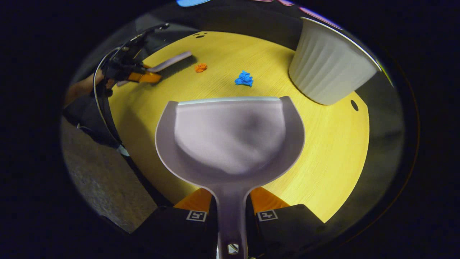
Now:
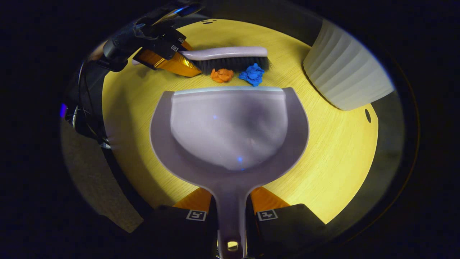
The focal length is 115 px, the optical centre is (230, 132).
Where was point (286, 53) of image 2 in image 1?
[274, 62]
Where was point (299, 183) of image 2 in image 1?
[296, 169]
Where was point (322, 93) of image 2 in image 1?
[307, 94]
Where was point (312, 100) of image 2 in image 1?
[298, 102]
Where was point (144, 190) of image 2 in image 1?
[159, 190]
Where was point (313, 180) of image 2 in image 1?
[308, 166]
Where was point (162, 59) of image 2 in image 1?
moved
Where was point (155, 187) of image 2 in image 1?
[172, 186]
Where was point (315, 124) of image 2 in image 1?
[302, 120]
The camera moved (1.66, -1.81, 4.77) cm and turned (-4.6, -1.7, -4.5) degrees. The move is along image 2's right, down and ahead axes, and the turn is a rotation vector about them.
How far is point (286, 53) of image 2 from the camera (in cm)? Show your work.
Same point in image 1: (274, 62)
Lens distortion: too large to triangulate
Estimated depth ≈ 21.2 cm
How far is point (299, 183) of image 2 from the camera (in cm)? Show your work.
Same point in image 1: (296, 169)
Lens distortion: too large to triangulate
Estimated depth ≈ 15.4 cm
